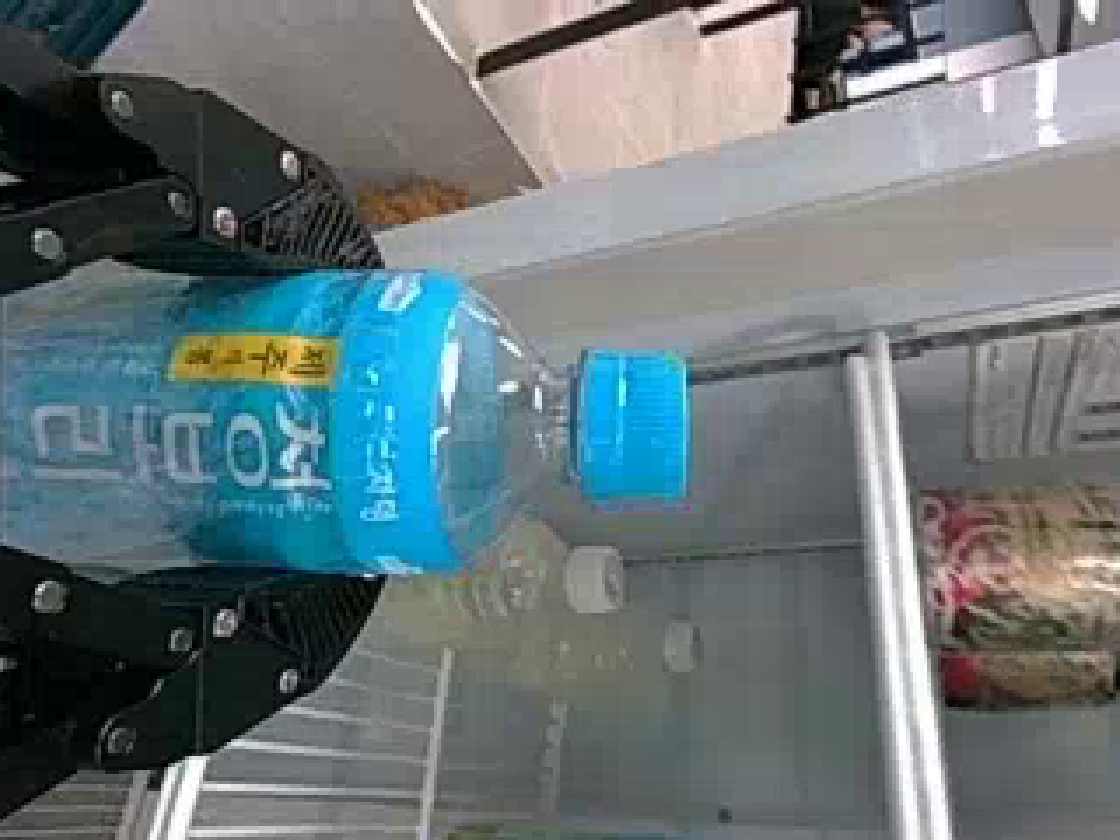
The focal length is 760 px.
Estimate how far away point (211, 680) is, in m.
0.13
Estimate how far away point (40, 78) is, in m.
0.10
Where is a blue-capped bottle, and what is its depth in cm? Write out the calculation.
Position in the image: (316, 421)
Endpoints: (344, 274), (344, 572)
Span in the image = 572 - 274 = 298 px
Real span ≈ 6.0 cm
Distance = focal length · real span / span in the image = 760 · 6.0 / 298 = 15.3 cm
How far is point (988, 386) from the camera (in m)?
0.35
